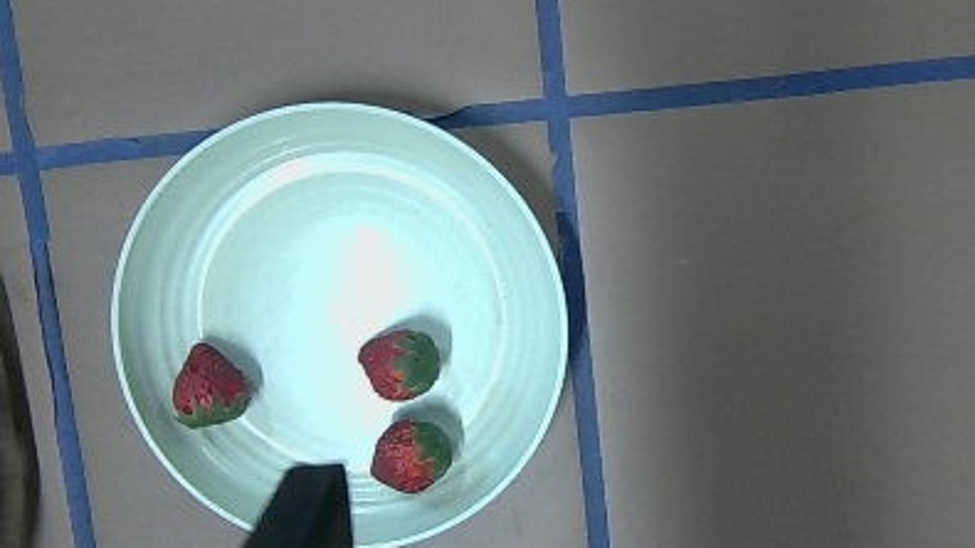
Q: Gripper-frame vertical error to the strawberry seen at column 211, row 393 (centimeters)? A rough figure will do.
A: Move the gripper 11cm down.
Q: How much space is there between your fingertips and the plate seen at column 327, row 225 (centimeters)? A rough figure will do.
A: Looks like 38cm.
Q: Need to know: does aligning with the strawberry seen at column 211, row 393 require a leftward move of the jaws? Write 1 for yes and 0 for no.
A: 1
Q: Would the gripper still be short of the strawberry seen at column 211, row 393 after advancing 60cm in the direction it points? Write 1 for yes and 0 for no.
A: 0
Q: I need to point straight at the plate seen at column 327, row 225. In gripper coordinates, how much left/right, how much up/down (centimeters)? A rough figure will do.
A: Go 15cm left and 4cm down.
